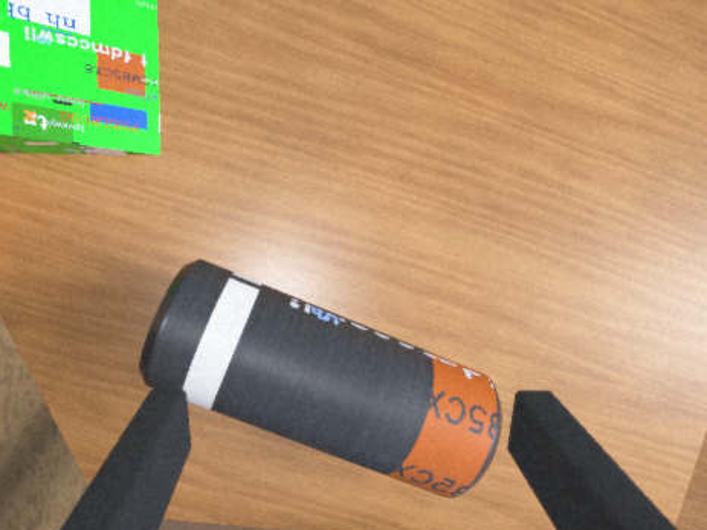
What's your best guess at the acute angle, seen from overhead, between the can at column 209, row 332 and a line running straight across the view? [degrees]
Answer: 22
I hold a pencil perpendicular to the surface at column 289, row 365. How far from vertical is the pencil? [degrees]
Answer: 9
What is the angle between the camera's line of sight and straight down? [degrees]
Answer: 10
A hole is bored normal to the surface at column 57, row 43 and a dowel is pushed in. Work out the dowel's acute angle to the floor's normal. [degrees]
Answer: 29
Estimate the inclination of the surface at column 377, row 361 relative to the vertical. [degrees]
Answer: 51
